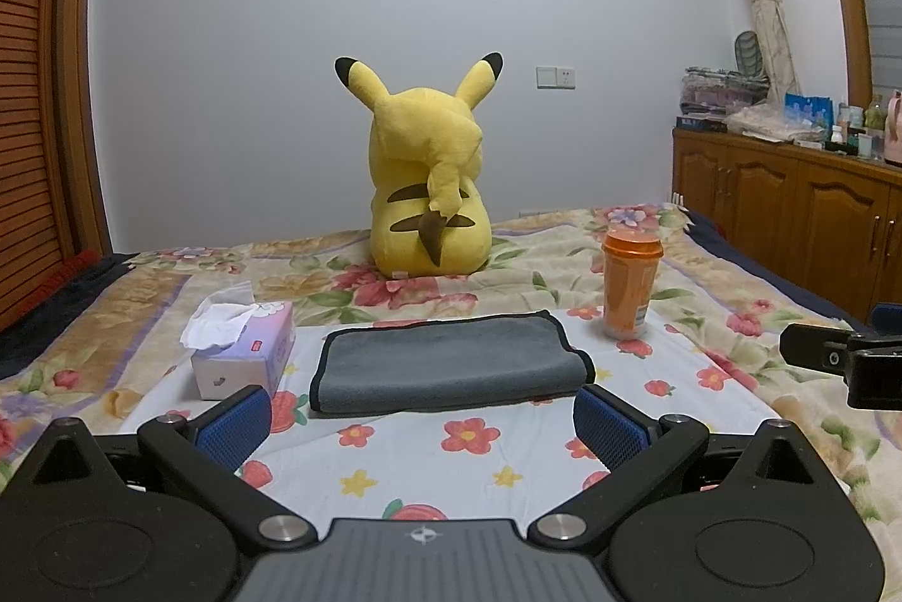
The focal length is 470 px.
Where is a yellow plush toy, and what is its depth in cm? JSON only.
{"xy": [429, 221], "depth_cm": 81.8}
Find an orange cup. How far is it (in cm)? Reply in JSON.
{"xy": [633, 255], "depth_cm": 53.8}
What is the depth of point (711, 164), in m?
1.636
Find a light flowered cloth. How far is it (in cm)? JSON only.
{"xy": [121, 346], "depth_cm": 59.9}
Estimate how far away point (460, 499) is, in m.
0.347
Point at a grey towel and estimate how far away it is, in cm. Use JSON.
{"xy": [514, 357], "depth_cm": 53.4}
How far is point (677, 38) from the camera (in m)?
1.712
